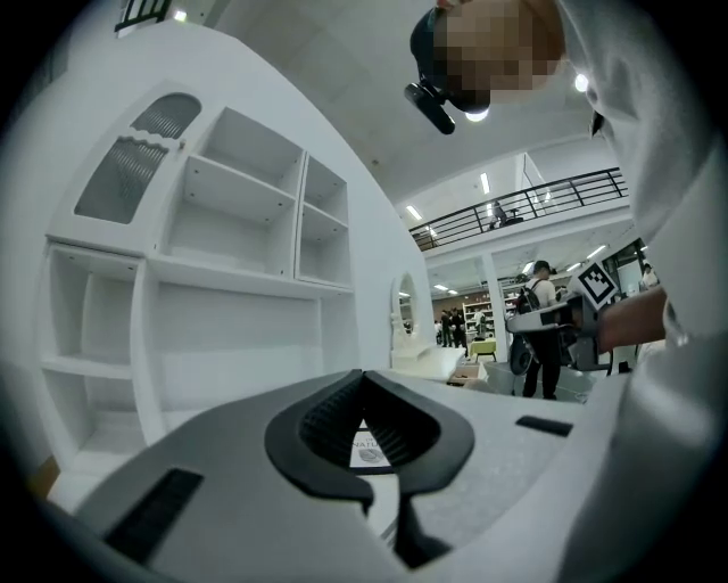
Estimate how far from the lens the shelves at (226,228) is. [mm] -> 563 millimeters
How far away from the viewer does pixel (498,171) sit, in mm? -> 3797 millimeters
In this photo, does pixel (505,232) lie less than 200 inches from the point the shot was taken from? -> yes
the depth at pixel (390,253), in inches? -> 65.4 inches
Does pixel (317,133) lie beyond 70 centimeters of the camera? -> yes
